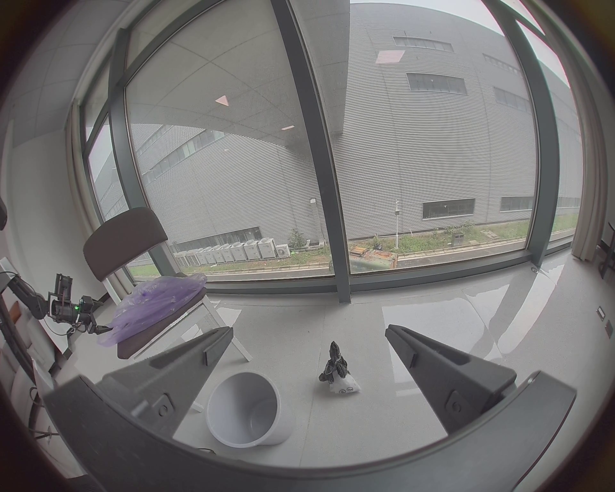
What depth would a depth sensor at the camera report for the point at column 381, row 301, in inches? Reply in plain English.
Its depth is about 30.5 inches.
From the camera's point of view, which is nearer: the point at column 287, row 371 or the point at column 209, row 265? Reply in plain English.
That's the point at column 287, row 371.
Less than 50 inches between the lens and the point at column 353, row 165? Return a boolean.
true
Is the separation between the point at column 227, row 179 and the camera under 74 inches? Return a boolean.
true
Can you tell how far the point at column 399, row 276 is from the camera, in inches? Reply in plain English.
Approximately 32.3 inches.
